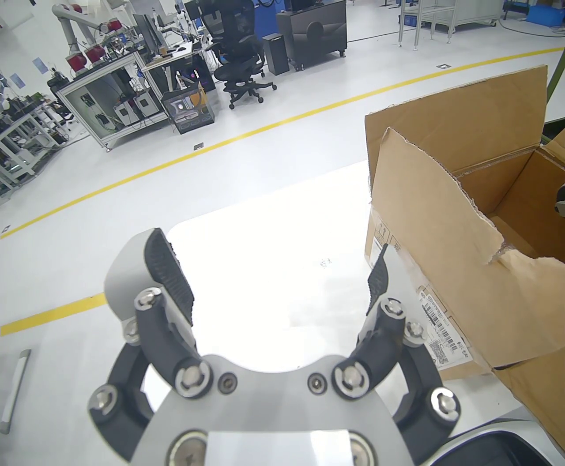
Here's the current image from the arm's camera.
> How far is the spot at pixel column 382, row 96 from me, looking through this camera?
6.8ft
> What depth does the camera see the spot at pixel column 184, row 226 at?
2.1ft
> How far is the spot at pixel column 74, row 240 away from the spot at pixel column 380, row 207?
8.2ft
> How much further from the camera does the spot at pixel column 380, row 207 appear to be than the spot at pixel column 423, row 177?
0.3ft
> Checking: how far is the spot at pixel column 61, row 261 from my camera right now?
5.5ft
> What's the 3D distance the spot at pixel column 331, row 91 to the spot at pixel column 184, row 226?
8.5ft
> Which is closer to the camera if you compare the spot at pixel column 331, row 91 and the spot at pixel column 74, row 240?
the spot at pixel column 74, row 240
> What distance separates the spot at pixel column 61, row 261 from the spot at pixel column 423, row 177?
8.2ft
